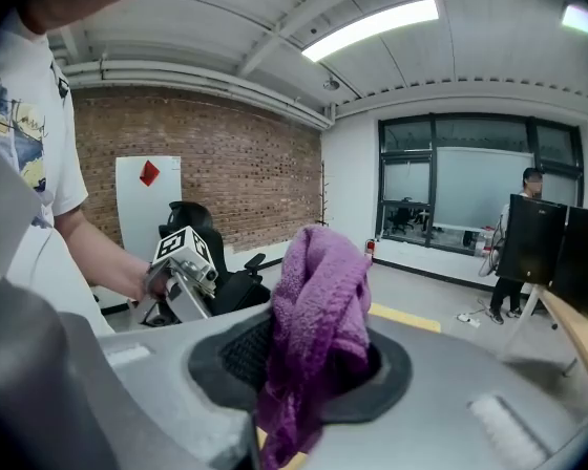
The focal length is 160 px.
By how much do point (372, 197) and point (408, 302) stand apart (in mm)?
1593

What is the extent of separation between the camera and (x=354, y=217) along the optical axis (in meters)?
2.55

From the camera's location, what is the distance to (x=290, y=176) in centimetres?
238.2

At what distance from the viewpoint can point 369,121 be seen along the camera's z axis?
204.1 cm

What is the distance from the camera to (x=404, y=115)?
177.6 centimetres

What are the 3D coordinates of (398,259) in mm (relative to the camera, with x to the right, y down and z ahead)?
(1554, 376, 2096)

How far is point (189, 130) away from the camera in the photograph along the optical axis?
4.460 ft

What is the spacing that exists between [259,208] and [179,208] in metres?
1.46

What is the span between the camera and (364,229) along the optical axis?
2.45m

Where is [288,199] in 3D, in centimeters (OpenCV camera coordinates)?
(-9.2, -54.8, 244.6)

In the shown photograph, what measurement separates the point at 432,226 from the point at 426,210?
24.7 cm

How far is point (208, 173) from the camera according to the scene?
1.61 m

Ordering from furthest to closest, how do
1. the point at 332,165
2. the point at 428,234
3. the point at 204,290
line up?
1. the point at 332,165
2. the point at 428,234
3. the point at 204,290

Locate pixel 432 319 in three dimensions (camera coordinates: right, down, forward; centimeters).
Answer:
(131.4, 82.6, 112.1)

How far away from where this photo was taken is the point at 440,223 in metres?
1.79

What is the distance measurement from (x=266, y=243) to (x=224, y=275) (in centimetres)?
147.7

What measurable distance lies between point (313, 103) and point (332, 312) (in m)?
3.06

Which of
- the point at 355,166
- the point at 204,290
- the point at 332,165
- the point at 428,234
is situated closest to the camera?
the point at 204,290

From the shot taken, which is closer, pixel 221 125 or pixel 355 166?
pixel 221 125

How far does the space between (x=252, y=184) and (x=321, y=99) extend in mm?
1803

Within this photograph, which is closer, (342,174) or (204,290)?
(204,290)

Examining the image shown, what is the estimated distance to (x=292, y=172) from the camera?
7.873 ft
